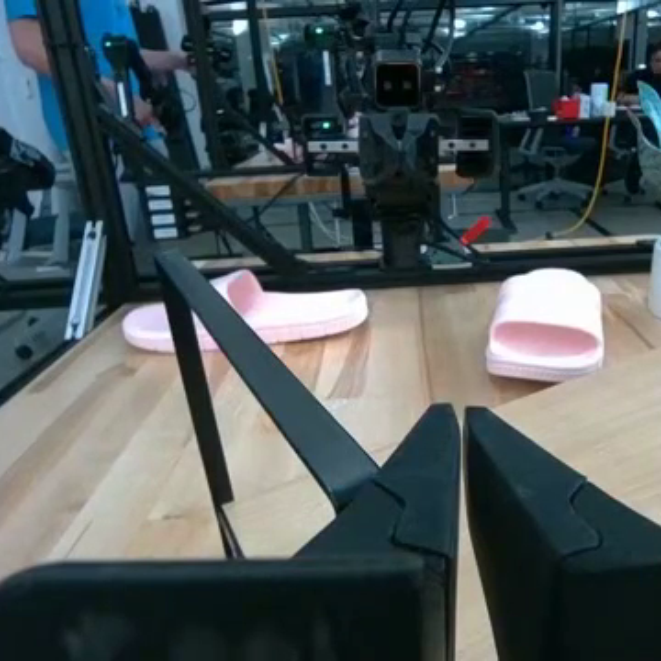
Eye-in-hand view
[INFO] the pink slide near 548,320 separation from fingertips (mm): 417
